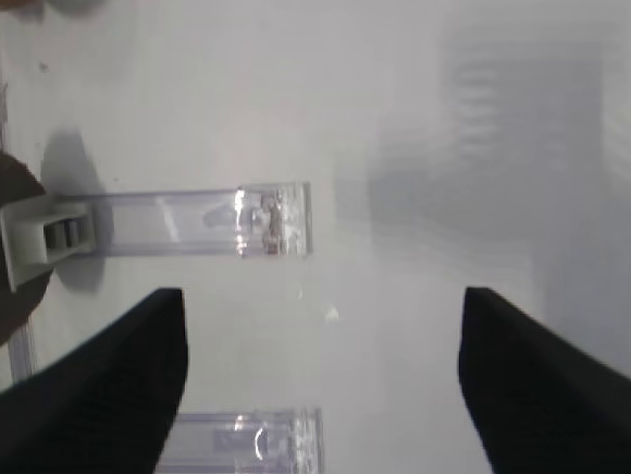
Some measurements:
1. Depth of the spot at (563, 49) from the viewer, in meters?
0.249m
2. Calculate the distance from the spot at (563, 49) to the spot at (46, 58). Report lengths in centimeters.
26.1cm
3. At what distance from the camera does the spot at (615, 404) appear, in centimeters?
7.2cm
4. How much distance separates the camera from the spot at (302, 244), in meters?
0.286m
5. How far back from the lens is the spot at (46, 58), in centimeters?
28.1cm
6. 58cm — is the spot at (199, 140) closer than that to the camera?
yes
